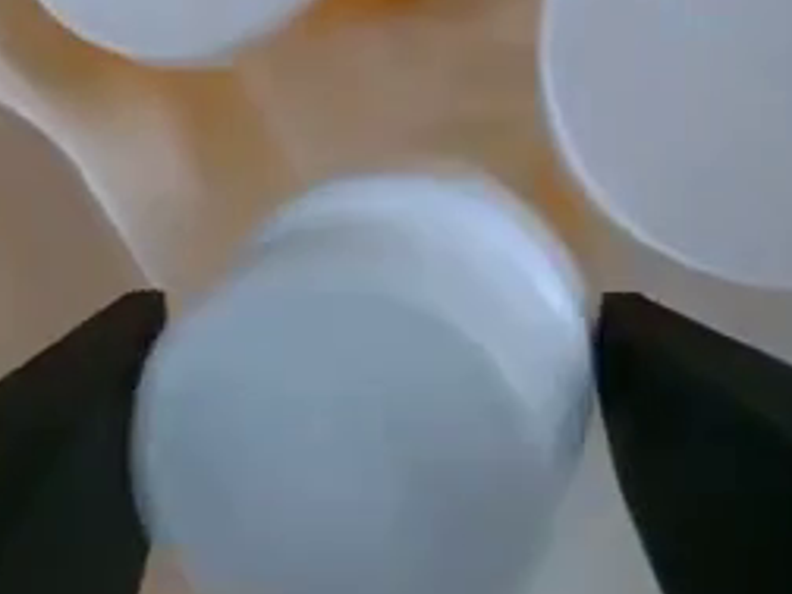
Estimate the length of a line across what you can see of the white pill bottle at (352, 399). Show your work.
True span ≈ 3.7 cm
Endpoints: (166, 325), (566, 485)
Span in the image = √((566 - 166)² + (485 - 325)²) = 431 px
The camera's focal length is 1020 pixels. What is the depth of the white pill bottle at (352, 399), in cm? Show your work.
Distance = focal length · true span / span in the image = 1020 · 3.7 / 431 = 8.8 cm
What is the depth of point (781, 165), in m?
0.092
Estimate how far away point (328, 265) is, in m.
0.086
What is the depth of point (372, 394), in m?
0.086
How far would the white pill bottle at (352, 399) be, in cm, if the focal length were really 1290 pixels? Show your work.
Distance = focal length · true span / span in the image = 1290 · 3.7 / 431 = 11.1 cm
